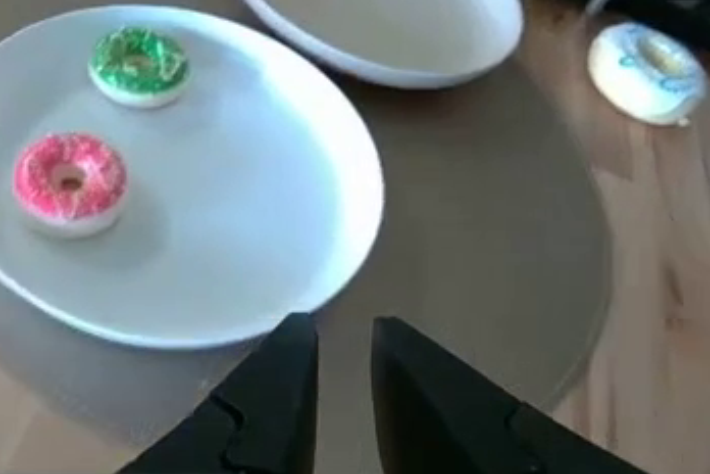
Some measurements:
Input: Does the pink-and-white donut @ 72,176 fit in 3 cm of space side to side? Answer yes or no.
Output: no
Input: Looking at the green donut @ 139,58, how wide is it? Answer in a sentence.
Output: From the image, the width of the green donut @ 139,58 is estimated at 4.9 cm.
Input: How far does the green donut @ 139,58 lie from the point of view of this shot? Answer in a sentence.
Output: From the lens, the green donut @ 139,58 is about 33.9 cm away.
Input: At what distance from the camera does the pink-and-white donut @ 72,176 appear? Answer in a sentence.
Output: The distance between the lens and the pink-and-white donut @ 72,176 is 29.6 cm.
